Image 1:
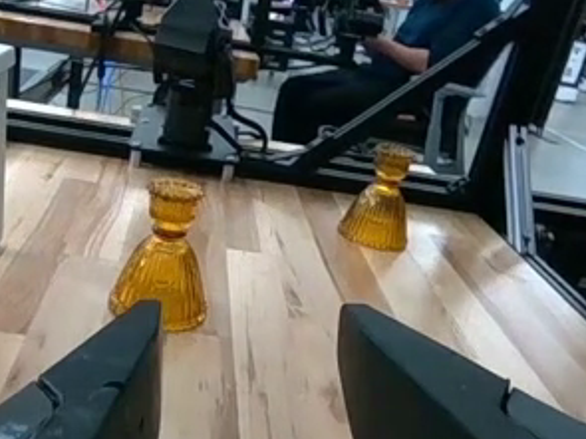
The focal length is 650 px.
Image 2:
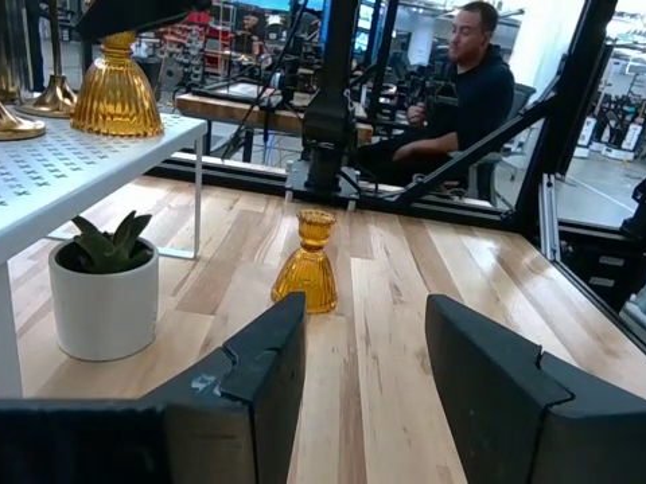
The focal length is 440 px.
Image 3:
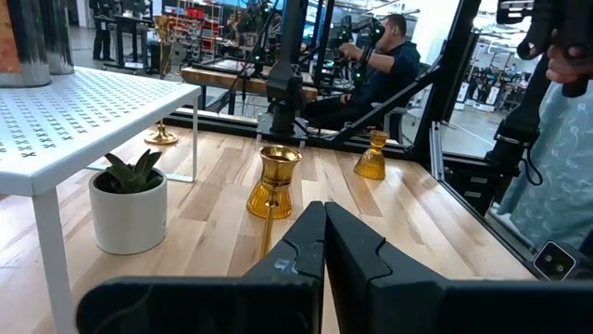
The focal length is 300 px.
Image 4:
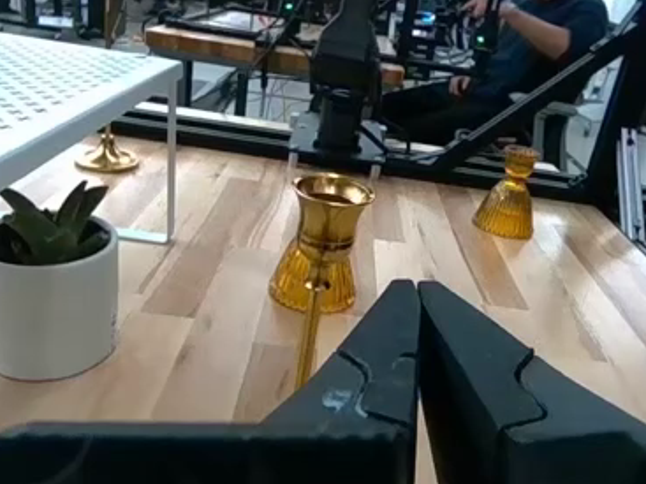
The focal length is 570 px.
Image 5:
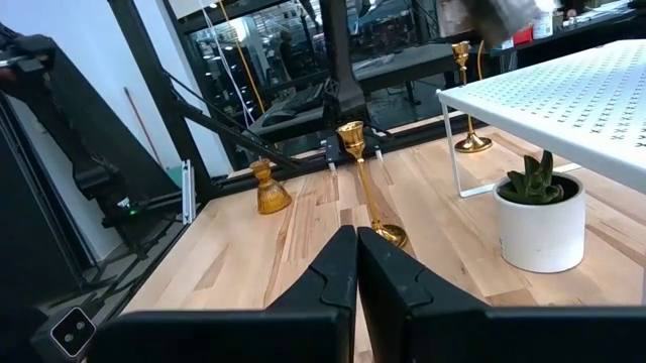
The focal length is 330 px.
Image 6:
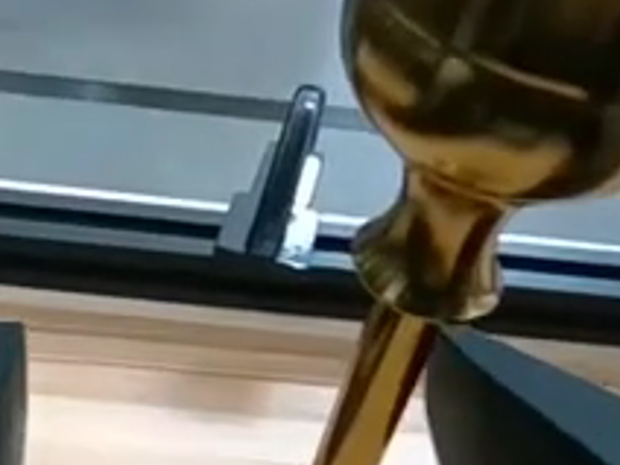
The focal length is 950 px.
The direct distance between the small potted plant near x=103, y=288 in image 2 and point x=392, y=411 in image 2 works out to 0.232 m.
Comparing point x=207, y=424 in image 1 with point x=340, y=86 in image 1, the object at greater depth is point x=340, y=86 in image 1.
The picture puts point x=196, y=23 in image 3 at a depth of 2.762 m.
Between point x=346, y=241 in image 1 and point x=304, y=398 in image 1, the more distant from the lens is point x=346, y=241 in image 1.
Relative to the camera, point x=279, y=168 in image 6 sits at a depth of 0.293 m.
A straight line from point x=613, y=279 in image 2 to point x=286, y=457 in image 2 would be 0.963 m long.
